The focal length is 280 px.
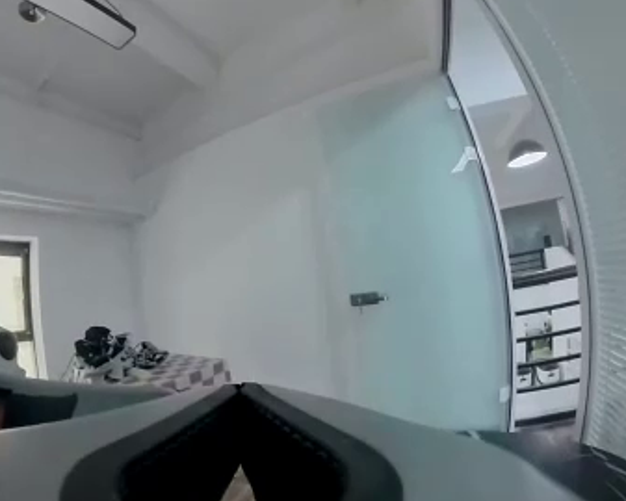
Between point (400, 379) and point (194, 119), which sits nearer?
point (400, 379)

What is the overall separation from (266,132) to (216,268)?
1176 mm

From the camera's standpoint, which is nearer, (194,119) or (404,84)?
(404,84)

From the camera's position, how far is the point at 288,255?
77.78 inches

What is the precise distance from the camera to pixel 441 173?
1700 millimetres

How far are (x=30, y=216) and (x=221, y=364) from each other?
2174 millimetres

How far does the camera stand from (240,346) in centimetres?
204.9

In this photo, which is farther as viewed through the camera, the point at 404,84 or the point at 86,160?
the point at 86,160

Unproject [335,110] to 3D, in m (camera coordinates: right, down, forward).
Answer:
(0.190, -1.010, 1.934)

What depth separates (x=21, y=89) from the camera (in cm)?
146.2

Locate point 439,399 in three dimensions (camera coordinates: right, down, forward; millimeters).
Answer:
(812, 911, 1624)

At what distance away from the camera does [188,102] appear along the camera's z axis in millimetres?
2433

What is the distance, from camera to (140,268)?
2450 mm

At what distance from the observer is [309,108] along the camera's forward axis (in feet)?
6.58

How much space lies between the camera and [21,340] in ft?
5.00

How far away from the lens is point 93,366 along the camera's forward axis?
3.549ft

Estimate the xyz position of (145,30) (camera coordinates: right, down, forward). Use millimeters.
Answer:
(-1235, -1789, 1605)

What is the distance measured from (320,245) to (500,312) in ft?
3.89

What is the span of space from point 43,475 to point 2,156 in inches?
114.00

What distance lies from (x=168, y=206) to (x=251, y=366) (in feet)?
5.41

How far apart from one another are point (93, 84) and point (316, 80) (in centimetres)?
213.9
